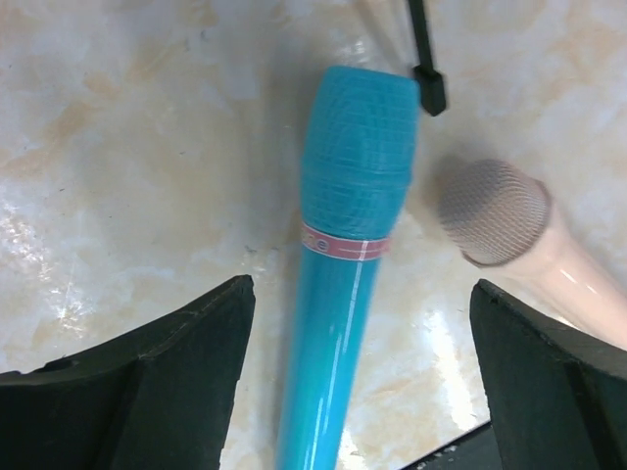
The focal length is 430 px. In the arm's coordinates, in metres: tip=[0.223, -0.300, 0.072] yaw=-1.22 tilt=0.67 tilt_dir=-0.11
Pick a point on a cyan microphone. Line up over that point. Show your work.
Cyan microphone: pixel (366, 107)
Spot straight below the gripper: (340, 270)
Gap right in the picture ≈ 0.007 m
Gap up in the picture ≈ 0.061 m
Picture right, in the arm's axes = (cos(yaw), sin(yaw)) = (cos(-1.22), sin(-1.22)) = (0.344, -0.939)
Picture up, in the arm's axes = (-sin(yaw), cos(yaw)) = (0.939, 0.344)
Move = gap right × picture right + gap up × picture up = 0.007 × (0.344, -0.939) + 0.061 × (0.939, 0.344) = (0.060, 0.014) m
Target = tip + move = (0.223, -0.300) + (0.060, 0.014) = (0.283, -0.286) m
Distance to move = √(0.060² + 0.014²) = 0.062 m
Lined up already (within 0.02 m)? 0.062 ≥ 0.02, so no
